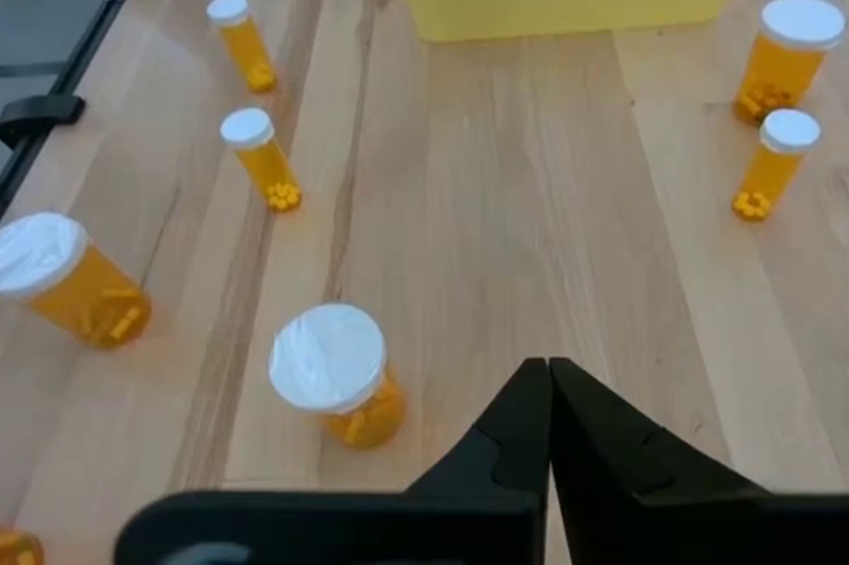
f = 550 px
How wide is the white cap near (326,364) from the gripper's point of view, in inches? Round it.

I'd estimate 2in.

